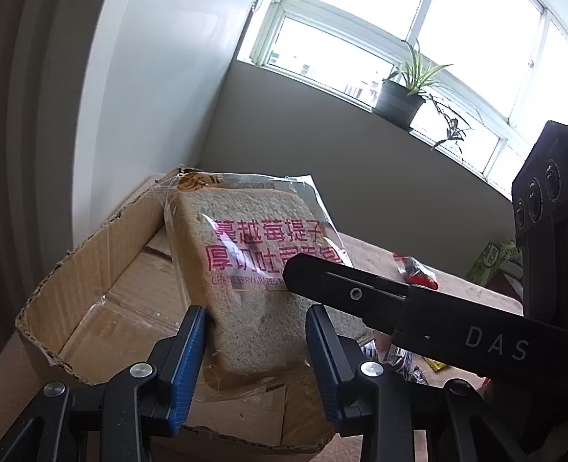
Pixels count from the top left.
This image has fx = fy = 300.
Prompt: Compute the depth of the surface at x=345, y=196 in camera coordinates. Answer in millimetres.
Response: 895

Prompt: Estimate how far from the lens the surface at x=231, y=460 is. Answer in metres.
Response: 0.118

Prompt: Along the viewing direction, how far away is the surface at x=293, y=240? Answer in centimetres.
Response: 14.6

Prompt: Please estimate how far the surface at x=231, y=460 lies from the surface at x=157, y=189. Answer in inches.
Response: 8.8

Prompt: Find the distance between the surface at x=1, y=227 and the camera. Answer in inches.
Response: 7.9

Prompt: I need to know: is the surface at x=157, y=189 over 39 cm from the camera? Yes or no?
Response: No

